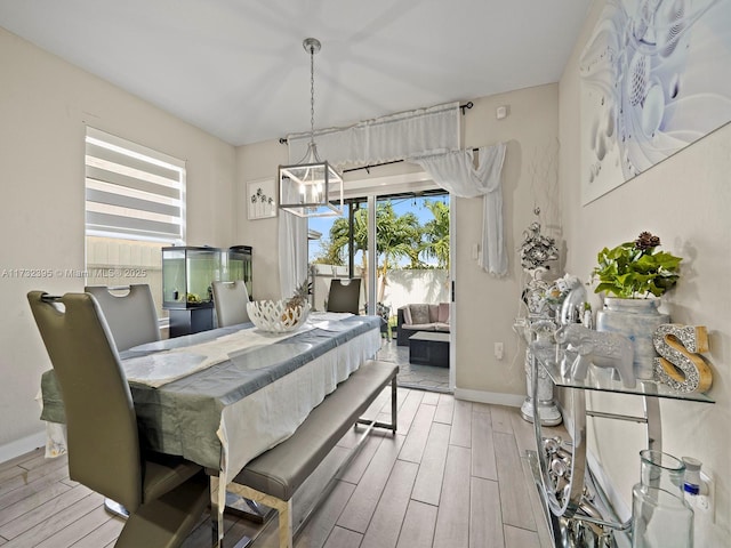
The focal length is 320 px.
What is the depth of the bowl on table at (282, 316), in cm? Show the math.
Endpoints: (247, 312), (309, 312)
Actual size ≈ 39.5 cm
Apparent size = 309 − 247 = 62 px
Depth = focal length × actual size / apparent size = 320 × 39.5 / 62 = 203.9 cm
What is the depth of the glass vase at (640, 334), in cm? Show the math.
Endpoints: (637, 298), (638, 379)
Actual size ≈ 27.5 cm
Apparent size = √((638 − 637)² + (379 − 298)²) = 81 px
Depth = focal length × actual size / apparent size = 320 × 27.5 / 81 = 108.6 cm
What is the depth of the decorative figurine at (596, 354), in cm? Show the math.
Endpoints: (557, 344), (633, 353)
Actual size ≈ 25.2 cm
Apparent size = √((633 − 557)² + (353 − 344)²) = 77 px
Depth = focal length × actual size / apparent size = 320 × 25.2 / 77 = 104.7 cm
